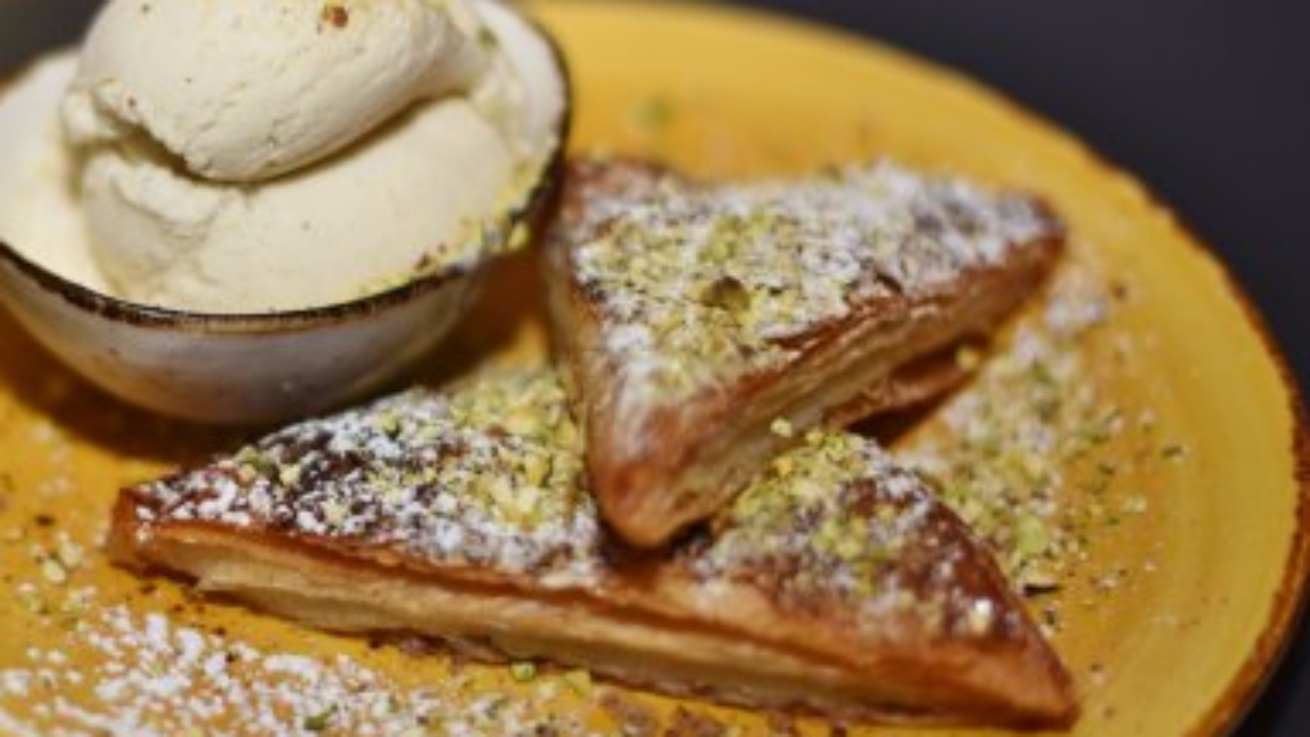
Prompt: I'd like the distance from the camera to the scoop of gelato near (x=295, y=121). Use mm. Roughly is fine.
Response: approximately 512 millimeters

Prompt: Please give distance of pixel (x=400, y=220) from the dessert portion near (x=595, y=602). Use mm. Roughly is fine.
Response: approximately 76 millimeters

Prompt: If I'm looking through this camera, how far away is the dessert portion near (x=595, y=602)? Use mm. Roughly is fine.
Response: approximately 477 millimeters

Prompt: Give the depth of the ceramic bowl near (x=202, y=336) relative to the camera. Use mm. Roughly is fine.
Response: approximately 508 millimeters

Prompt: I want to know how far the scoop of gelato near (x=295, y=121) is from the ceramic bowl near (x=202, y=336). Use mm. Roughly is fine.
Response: approximately 36 millimeters

